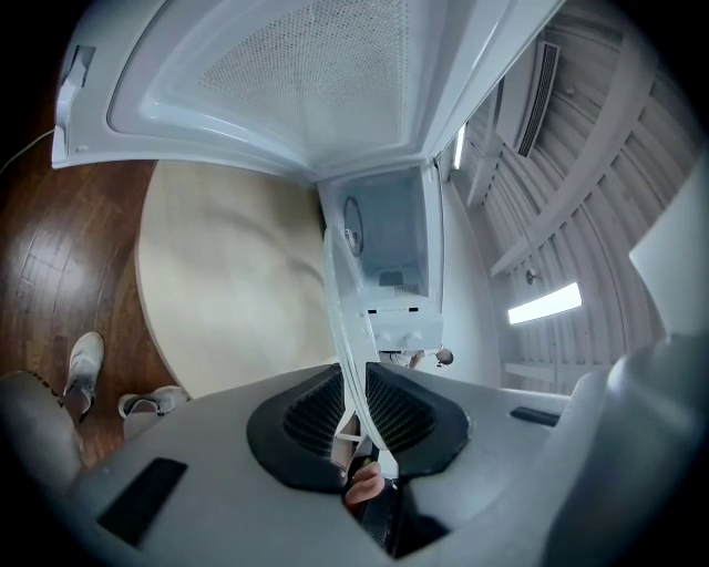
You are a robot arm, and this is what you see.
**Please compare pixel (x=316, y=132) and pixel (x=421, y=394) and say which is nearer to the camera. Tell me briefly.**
Closer: pixel (x=421, y=394)

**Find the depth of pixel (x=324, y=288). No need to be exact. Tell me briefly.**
About 36 cm from the camera.

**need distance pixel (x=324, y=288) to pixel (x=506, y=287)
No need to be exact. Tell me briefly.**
About 355 cm apart.

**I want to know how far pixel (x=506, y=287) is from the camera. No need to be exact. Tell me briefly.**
That's 247 cm.

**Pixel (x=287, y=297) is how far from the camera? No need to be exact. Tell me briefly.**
Pixel (x=287, y=297) sits about 24 cm away.

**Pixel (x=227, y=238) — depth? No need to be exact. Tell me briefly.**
Roughly 15 cm.

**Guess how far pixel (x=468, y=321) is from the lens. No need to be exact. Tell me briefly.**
Looks like 256 cm.

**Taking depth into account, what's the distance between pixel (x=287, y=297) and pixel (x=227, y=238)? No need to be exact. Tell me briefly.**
They're about 12 cm apart.

